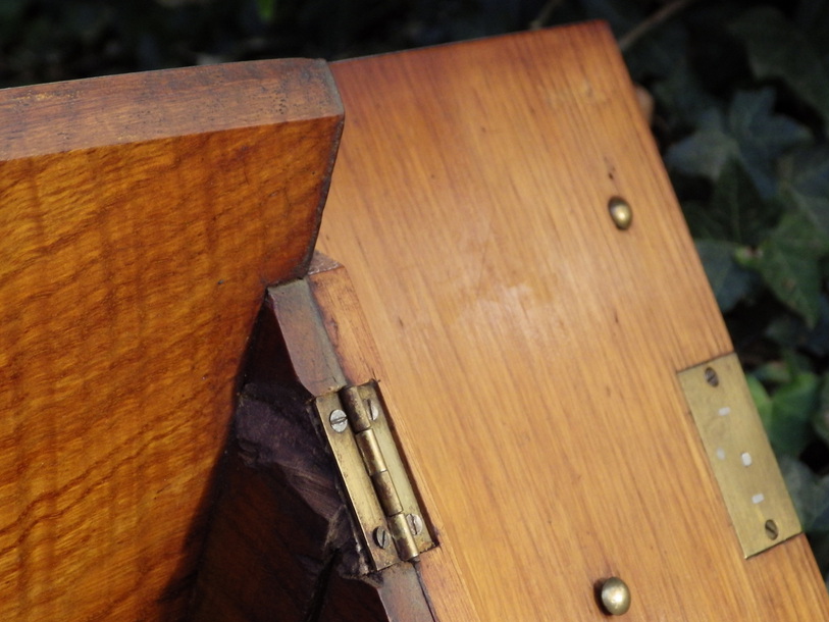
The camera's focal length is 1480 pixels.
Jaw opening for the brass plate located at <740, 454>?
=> 0.5 inches
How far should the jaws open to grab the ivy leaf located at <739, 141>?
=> 1.7 inches
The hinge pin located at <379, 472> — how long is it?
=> 1.3 inches
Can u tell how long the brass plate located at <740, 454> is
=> 1.6 inches
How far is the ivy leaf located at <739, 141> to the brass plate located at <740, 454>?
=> 6.3 inches
